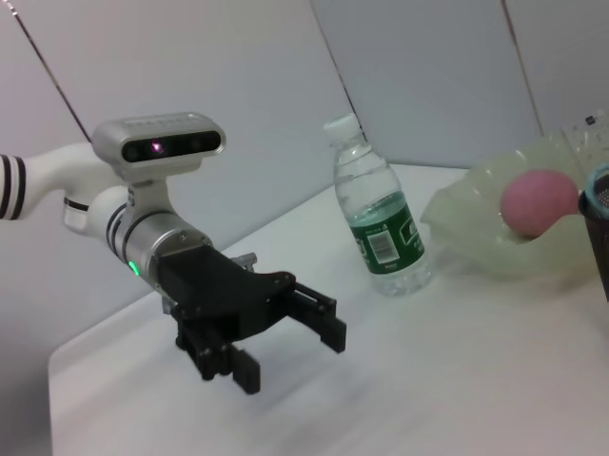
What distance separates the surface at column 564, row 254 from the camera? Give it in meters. 0.465 m
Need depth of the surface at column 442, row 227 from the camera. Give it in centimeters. 54.7 cm
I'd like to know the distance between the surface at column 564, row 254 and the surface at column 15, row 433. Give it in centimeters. 77.0 cm
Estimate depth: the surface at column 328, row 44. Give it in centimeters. 94.7 cm
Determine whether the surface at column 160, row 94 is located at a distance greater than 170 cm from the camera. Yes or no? No
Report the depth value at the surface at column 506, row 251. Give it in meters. 0.465 m
